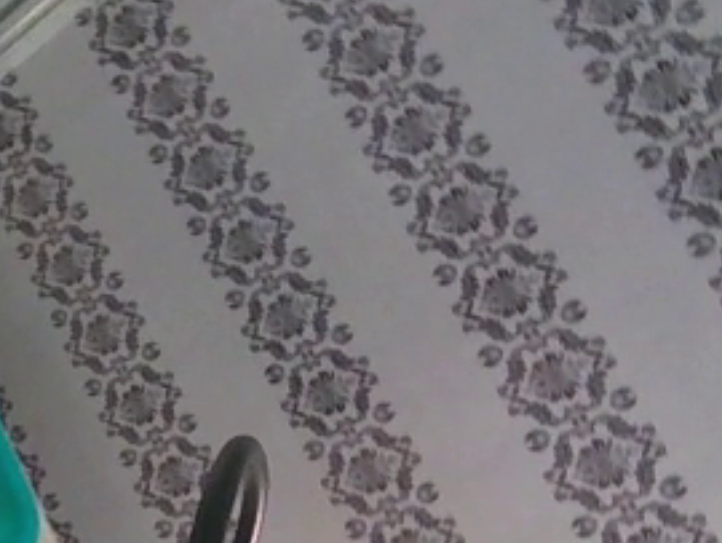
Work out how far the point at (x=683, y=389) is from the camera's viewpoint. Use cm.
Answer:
Around 65.7 cm.
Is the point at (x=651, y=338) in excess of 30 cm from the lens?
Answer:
Yes.
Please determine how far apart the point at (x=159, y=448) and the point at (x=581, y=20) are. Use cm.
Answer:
39.3 cm
